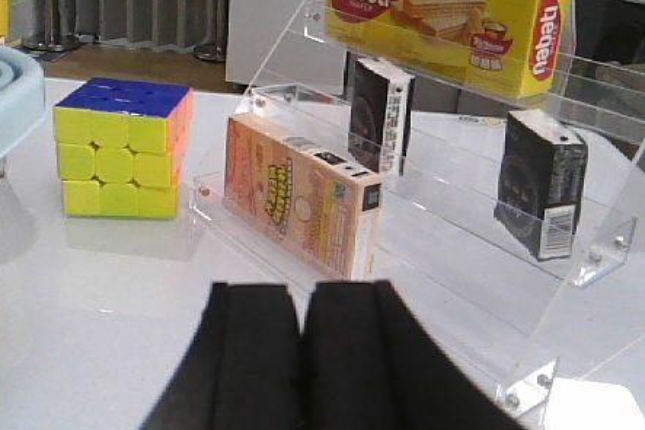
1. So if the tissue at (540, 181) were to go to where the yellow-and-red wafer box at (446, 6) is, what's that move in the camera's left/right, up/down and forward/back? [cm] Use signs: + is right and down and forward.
-3.0, -11.7, 10.2
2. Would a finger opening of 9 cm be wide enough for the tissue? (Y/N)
Y
